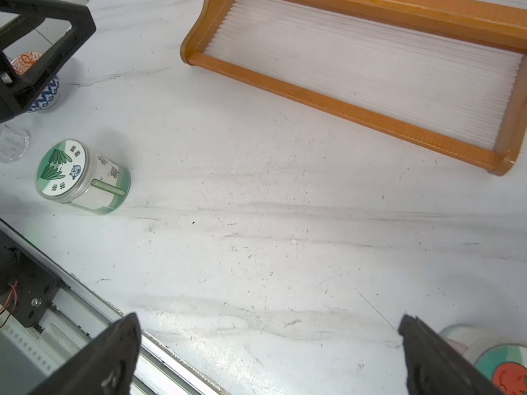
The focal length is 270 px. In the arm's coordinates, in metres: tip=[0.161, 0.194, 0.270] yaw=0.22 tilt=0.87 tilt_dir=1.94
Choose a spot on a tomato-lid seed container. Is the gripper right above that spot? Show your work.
Tomato-lid seed container: pixel (524, 377)
Going straight down, the gripper lands at: (307, 309)
Gap right in the image ≈ 0.167 m
Gap up in the image ≈ -0.040 m
Image right, in the arm's axes = (cos(yaw), sin(yaw)) = (cos(0.22), sin(0.22)) = (0.976, 0.218)
Image up, in the arm's axes = (-sin(yaw), cos(yaw)) = (-0.218, 0.976)
Move = gap right · image right + gap up · image up = 0.167 · (0.976, 0.218) + (-0.040) · (-0.218, 0.976) = (0.172, -0.003) m
Goal = tip + move = (0.161, 0.194) + (0.172, -0.003) = (0.333, 0.191) m
Length of the move = √(0.172² + (-0.003)²) = 0.172 m
Lined up (within 0.02 m)? 0.172 ≥ 0.02, so no
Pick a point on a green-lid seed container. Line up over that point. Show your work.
Green-lid seed container: pixel (81, 175)
Going straight down, the gripper lands at: (307, 309)
Gap right in the image ≈ -0.281 m
Gap up in the image ≈ 0.149 m
Image right, in the arm's axes = (cos(yaw), sin(yaw)) = (cos(0.22), sin(0.22)) = (0.976, 0.218)
Image up, in the arm's axes = (-sin(yaw), cos(yaw)) = (-0.218, 0.976)
Move = gap right · image right + gap up · image up = -0.281 · (0.976, 0.218) + 0.149 · (-0.218, 0.976) = (-0.307, 0.084) m
Goal = tip + move = (0.161, 0.194) + (-0.307, 0.084) = (-0.146, 0.278) m
Length of the move = √((-0.307)² + 0.084²) = 0.318 m
Lined up before the move (within 0.02 m)? 0.318 ≥ 0.02, so no
